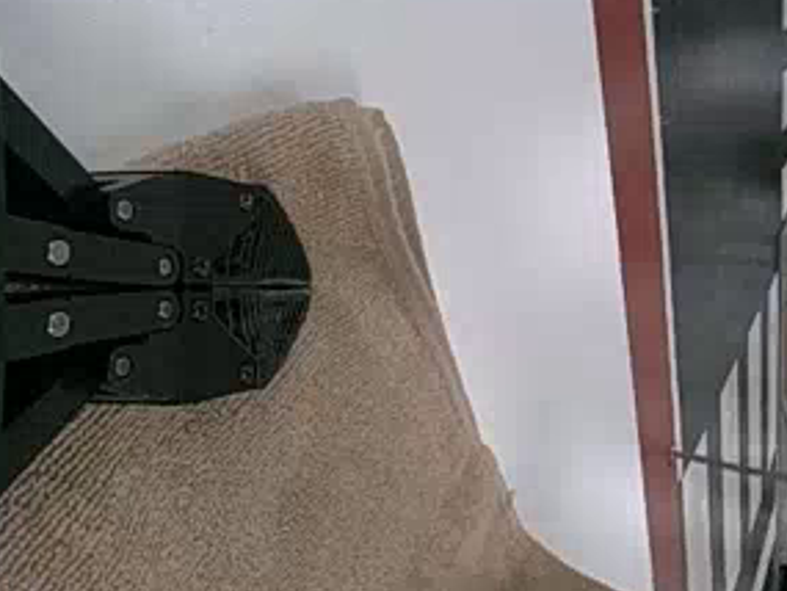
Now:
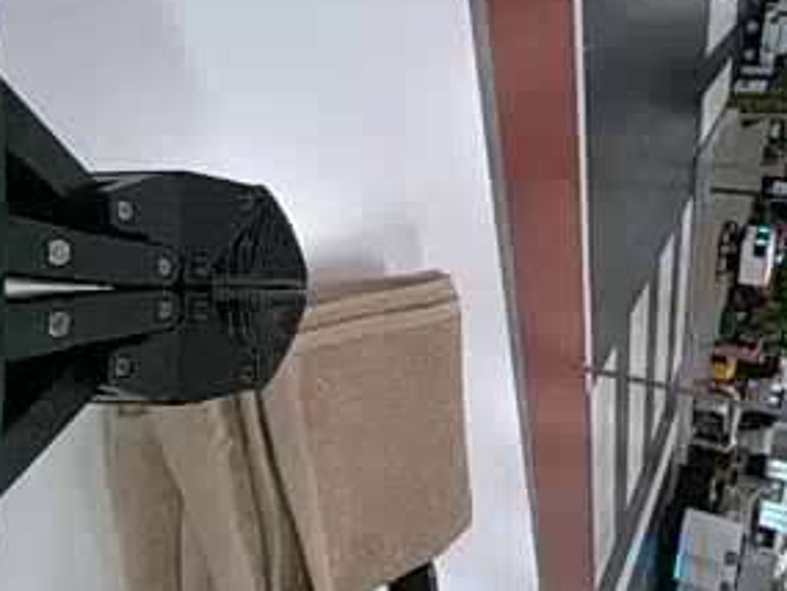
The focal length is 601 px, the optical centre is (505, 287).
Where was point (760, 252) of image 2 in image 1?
out of view
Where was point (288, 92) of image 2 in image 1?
[422, 81]
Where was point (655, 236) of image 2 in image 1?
[741, 313]
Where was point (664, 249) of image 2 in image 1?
[750, 328]
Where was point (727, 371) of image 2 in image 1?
out of view
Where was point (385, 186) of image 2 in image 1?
[517, 205]
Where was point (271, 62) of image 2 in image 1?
[406, 44]
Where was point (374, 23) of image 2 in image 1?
[509, 19]
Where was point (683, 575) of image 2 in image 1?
out of view
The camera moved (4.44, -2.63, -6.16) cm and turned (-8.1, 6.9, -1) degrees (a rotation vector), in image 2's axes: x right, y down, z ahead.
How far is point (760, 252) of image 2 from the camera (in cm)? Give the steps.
In image 1: out of view, so can't triangulate
Depth ≈ 802.9 cm
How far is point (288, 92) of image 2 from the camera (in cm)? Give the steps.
In image 1: (422, 81)
Lens distortion: small
With the camera's turn undone = (422, 81) rotated by (8.1, -6.9, 1) degrees = (344, -29)
Disparity in y = -29 - 92 = -121 px
Pixels from centre = -29 - 287 = -316 px
Depth = (focal length × move down - pixels from centre × move ahead) / disparity = (601 × (-2.63) - (-316) × (-6.16)) / (-121) = (-1580.63 - 1946.56) / (-121) = -3527.19 / (-121) = 29.2 cm
